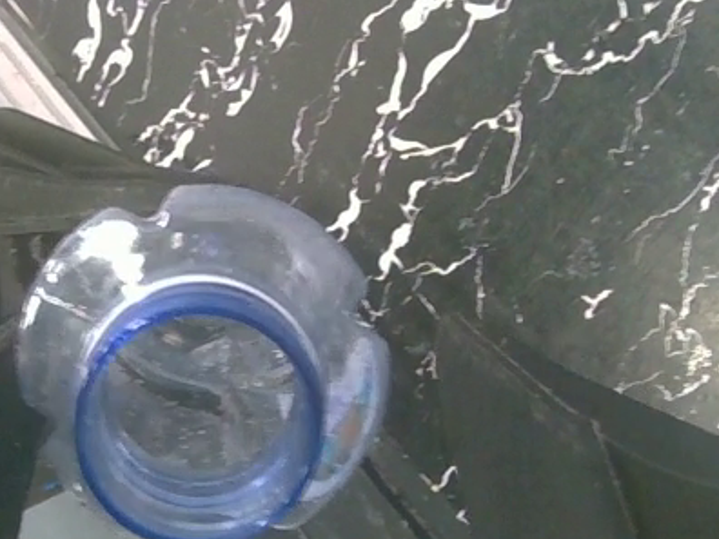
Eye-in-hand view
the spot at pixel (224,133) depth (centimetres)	47.7
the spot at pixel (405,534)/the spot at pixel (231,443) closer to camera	spot at pixel (231,443)
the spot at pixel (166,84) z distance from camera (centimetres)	50.4
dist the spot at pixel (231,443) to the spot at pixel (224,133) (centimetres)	38.8
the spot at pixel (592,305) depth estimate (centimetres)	35.6
